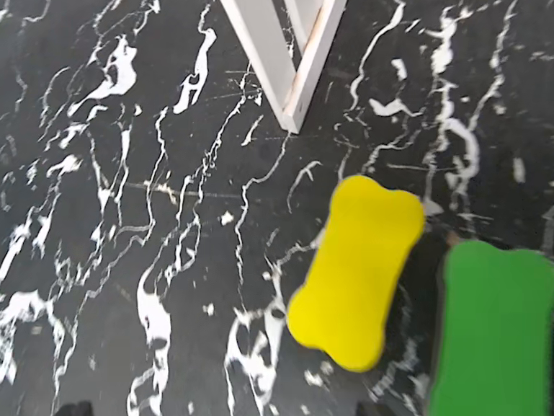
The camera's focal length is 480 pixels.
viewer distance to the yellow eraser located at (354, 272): 8.0 inches
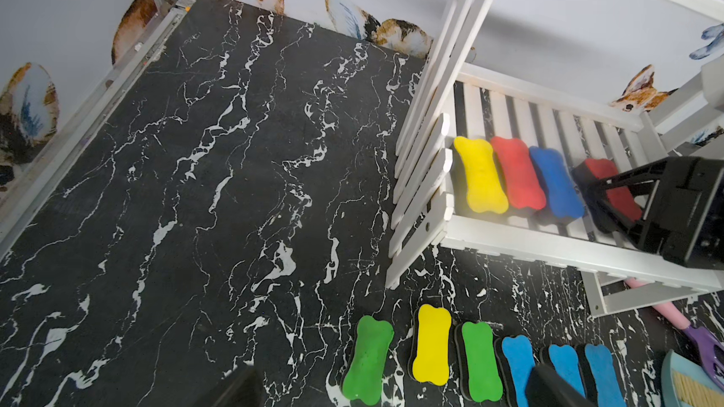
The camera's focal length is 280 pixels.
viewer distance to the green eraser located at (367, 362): 10.7 inches
